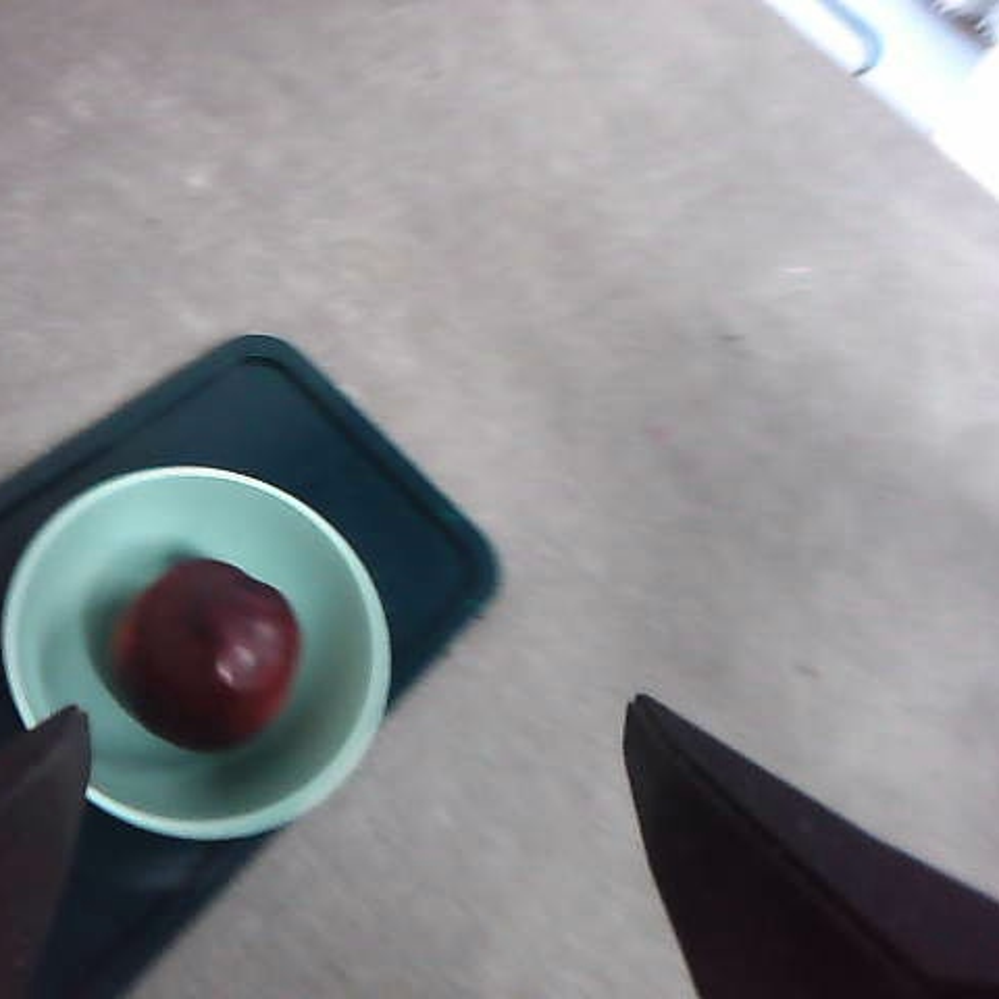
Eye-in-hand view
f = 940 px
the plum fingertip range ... 18.8 centimetres
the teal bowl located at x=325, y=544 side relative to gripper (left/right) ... Left
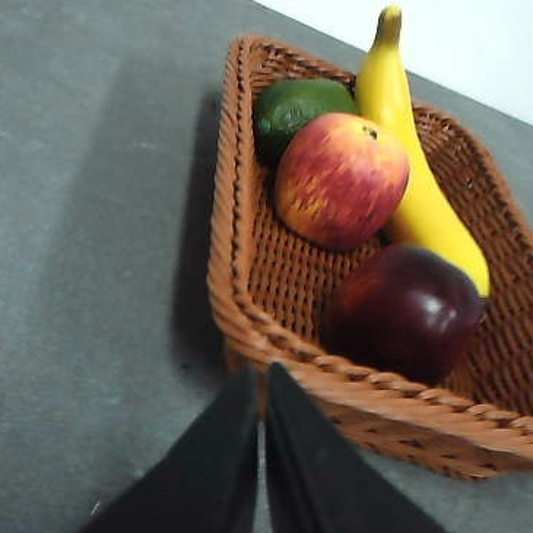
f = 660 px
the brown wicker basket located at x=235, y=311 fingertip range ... 10.5 centimetres
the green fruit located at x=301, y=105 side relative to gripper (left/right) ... Right
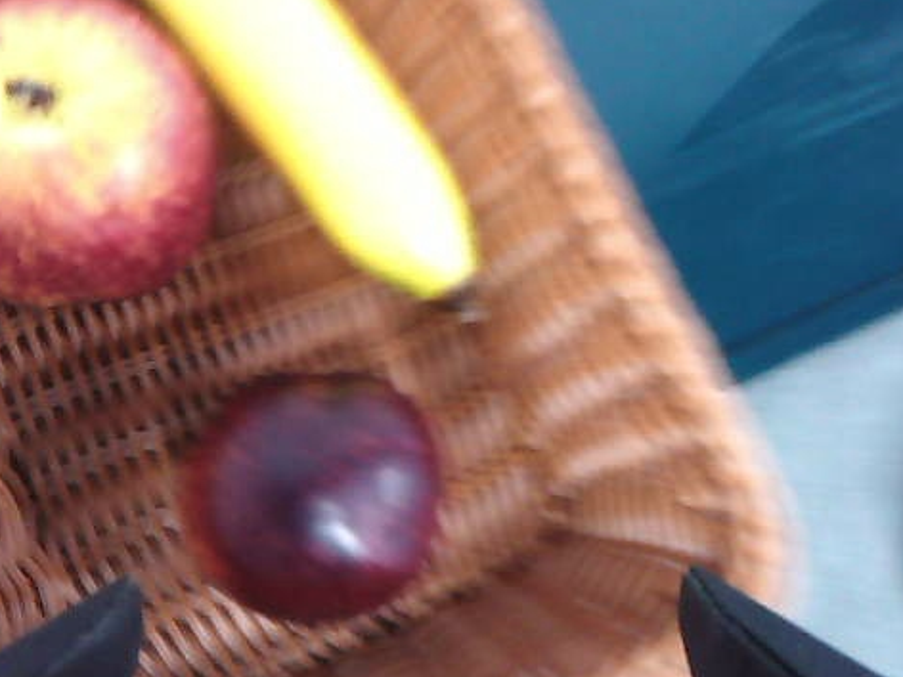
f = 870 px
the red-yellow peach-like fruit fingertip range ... 12.2 centimetres
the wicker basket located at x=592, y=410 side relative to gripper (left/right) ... Right
